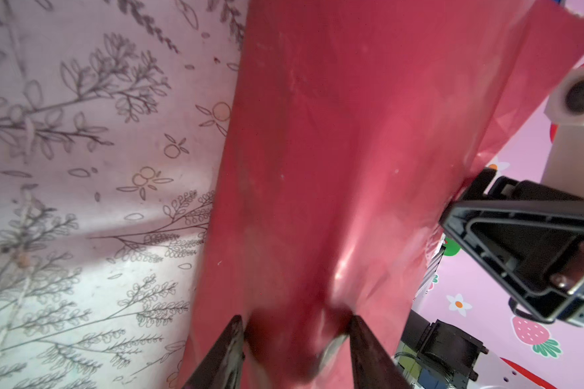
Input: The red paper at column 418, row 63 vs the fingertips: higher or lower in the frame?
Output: higher
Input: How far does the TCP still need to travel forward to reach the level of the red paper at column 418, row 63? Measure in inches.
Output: 0.3 in
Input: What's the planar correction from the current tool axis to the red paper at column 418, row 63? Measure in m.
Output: right 0.033 m / up 0.091 m
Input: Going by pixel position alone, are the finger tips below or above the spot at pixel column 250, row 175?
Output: below
